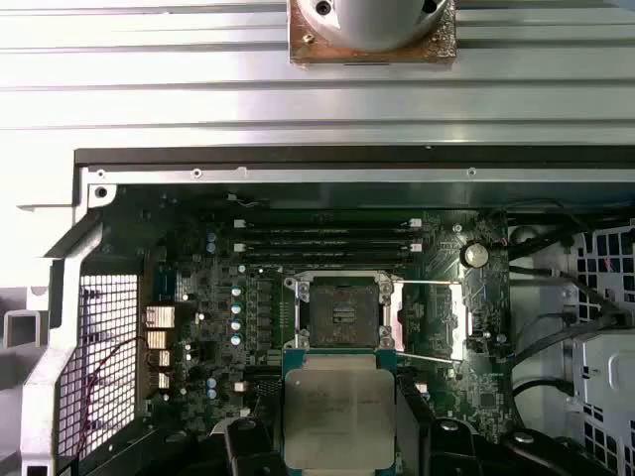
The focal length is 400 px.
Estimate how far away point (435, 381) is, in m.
0.334
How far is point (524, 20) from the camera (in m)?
0.374
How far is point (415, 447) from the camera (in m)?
0.113
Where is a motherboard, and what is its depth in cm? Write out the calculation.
Position in the image: (225, 306)
Opposite edges: (145, 317), (509, 322)
Apparent span = √((509 − 145)² + (322 − 317)²) = 364 px
Actual span ≈ 30.2 cm
Depth = focal length × actual span / apparent span = 400 × 30.2 / 364 = 33.2 cm
